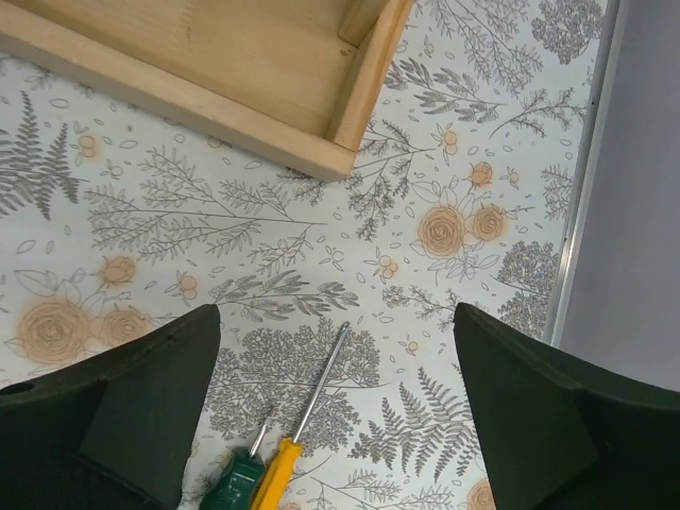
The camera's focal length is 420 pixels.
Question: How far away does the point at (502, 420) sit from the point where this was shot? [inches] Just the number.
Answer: 4.2

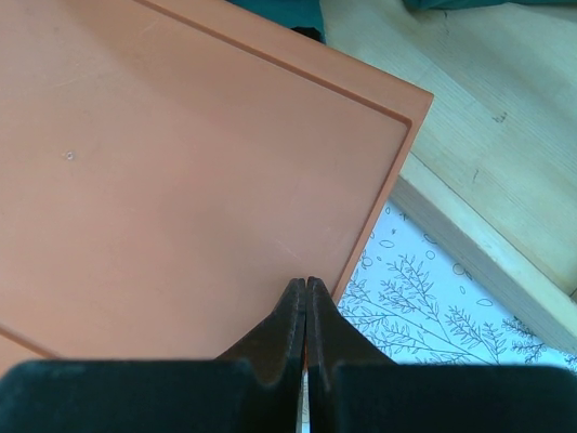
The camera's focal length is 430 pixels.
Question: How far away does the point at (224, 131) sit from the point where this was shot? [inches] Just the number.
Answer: 6.4

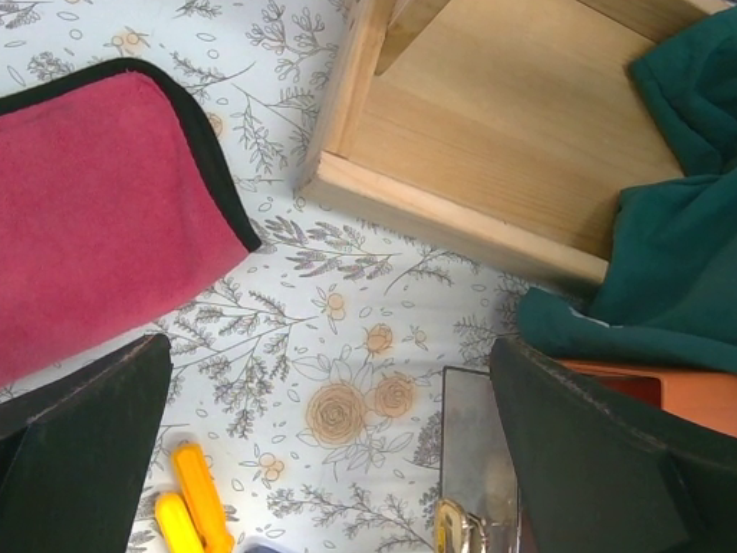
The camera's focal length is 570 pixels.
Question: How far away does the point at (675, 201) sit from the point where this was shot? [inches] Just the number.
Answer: 15.5

